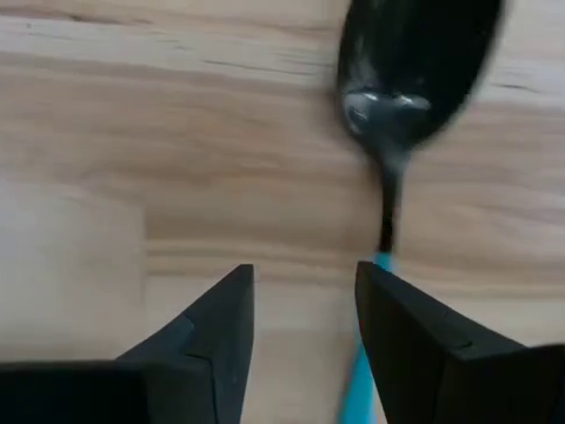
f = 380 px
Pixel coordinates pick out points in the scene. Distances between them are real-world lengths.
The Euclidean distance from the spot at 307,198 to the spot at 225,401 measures 6 centimetres.
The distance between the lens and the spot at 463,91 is 11 centimetres.
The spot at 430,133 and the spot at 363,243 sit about 4 centimetres from each other.
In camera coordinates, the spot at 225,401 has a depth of 7 centimetres.
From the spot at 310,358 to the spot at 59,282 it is 8 centimetres.
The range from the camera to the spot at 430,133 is 11 centimetres.
